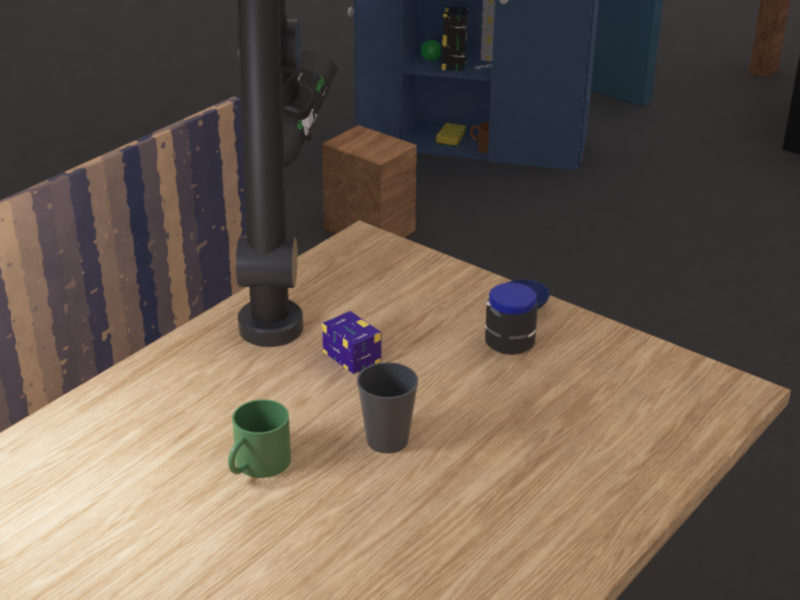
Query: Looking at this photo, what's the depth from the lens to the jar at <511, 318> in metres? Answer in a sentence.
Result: The range from the camera to the jar at <511, 318> is 2.07 meters.
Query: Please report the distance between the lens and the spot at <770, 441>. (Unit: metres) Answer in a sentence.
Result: Along the camera's viewing axis, the spot at <770, 441> is 2.93 meters out.
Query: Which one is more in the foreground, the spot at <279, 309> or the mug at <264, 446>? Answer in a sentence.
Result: Looking at the spot at <279, 309> and the mug at <264, 446>, what sits nearer the lens is the mug at <264, 446>.
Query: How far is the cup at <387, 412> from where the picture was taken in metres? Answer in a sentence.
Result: From the viewpoint of this photo, the cup at <387, 412> is 1.84 meters away.
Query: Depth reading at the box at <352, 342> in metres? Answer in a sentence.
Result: The z-distance from the camera to the box at <352, 342> is 2.04 meters.
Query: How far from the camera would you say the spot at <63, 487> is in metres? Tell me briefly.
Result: The spot at <63, 487> is at a depth of 1.83 meters.
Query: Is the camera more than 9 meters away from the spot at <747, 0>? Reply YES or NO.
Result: NO
